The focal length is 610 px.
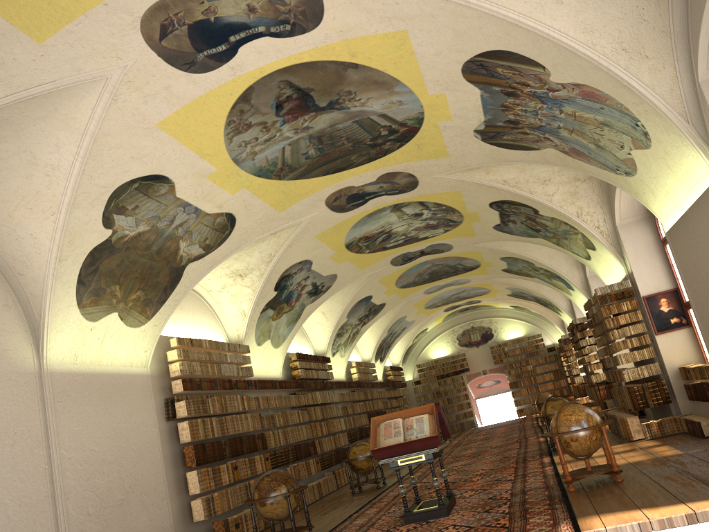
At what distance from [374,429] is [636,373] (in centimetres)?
750

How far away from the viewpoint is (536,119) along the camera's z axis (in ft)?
36.4

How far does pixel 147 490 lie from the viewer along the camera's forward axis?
41.1ft

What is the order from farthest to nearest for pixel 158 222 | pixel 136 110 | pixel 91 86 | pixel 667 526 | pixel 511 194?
pixel 511 194 > pixel 158 222 > pixel 136 110 > pixel 91 86 > pixel 667 526

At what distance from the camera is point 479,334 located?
41.4 metres

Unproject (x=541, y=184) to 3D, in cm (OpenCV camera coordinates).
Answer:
(472, -236, 1547)

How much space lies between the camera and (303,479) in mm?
20781

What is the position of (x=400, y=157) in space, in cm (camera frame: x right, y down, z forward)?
(104, -273, 1391)

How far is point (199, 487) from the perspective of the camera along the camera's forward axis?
531 inches

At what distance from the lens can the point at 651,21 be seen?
8119 mm

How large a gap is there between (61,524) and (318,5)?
911 cm

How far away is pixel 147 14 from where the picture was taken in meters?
7.79

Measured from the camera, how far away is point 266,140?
38.3 ft

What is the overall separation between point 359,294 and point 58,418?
595 inches

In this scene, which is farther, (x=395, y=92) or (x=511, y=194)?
(x=511, y=194)

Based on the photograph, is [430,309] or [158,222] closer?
[158,222]

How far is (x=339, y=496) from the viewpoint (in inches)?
723

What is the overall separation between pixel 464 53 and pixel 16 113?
6.50m

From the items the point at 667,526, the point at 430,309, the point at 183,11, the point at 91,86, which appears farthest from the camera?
the point at 430,309

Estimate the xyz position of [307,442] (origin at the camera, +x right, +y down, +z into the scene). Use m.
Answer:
(-1.70, 5.89, 22.05)

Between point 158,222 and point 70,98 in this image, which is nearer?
point 70,98

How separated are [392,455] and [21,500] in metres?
6.09

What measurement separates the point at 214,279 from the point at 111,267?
5.30m
